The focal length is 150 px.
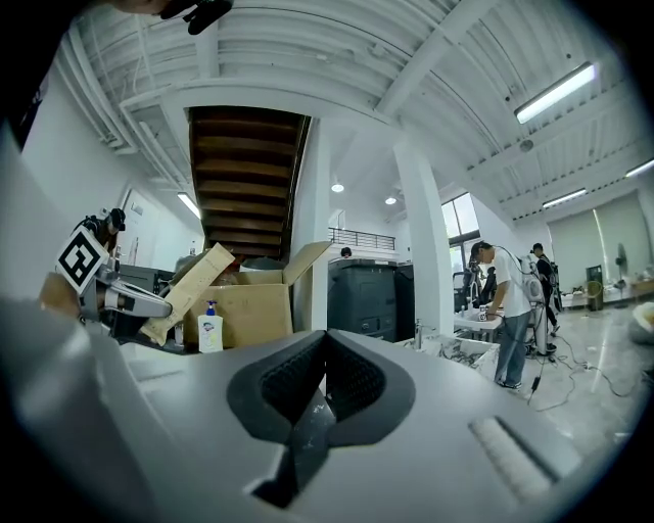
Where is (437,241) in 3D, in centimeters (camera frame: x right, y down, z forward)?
(81.8, -11.6, 101.2)

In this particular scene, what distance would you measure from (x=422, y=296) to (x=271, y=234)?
2.18 meters

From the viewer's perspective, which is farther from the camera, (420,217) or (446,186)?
(446,186)

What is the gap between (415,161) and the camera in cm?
116.3

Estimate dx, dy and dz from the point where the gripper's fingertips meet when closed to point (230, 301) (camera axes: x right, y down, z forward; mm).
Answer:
(-372, 121, 423)

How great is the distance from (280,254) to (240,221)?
0.85 m

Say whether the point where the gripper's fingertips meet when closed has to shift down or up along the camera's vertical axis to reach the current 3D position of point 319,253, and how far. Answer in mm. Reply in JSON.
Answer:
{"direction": "up", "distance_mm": 67}

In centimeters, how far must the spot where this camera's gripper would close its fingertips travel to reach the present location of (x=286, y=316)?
55.6

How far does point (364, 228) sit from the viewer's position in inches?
241.44

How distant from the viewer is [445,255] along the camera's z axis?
3.336 ft

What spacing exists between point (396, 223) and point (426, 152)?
18.478 feet

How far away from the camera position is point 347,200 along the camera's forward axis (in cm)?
608.9

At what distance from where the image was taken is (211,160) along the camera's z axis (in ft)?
4.54

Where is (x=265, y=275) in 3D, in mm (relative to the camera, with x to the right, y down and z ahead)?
(-462, 134, 1081)

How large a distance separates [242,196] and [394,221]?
6.44 meters

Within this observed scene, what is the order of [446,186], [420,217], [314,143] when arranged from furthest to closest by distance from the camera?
[446,186], [314,143], [420,217]

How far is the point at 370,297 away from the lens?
3.560 feet

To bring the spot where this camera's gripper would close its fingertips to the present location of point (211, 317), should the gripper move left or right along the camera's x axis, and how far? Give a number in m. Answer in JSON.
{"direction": "left", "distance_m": 0.413}

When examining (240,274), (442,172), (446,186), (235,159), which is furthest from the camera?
(446,186)

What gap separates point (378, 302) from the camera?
43.36 inches

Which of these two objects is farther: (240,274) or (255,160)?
(255,160)

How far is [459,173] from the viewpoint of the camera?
5.665ft

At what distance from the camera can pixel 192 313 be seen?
0.48 meters

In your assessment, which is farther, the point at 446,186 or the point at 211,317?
the point at 446,186

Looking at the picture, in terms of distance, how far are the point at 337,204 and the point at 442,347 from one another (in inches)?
231.72

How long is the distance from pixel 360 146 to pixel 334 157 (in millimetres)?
831

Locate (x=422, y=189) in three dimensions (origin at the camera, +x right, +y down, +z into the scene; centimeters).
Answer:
(78.4, -56.3, 111.2)
